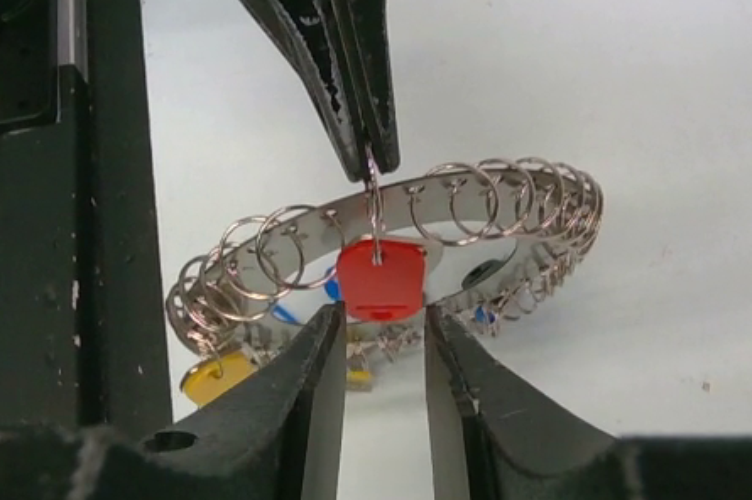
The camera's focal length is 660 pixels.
<question>Could a parallel gripper set to 1.4 inches close around the red-tagged key? Write 1 for yes and 0 for no.</question>
<answer>1</answer>
